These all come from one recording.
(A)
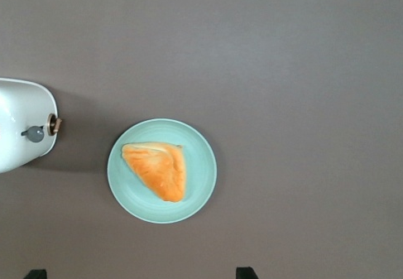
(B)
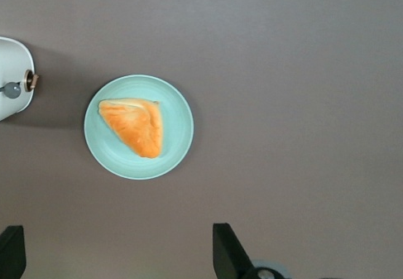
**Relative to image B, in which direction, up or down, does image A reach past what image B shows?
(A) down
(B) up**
B

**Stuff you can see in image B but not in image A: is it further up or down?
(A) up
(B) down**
B

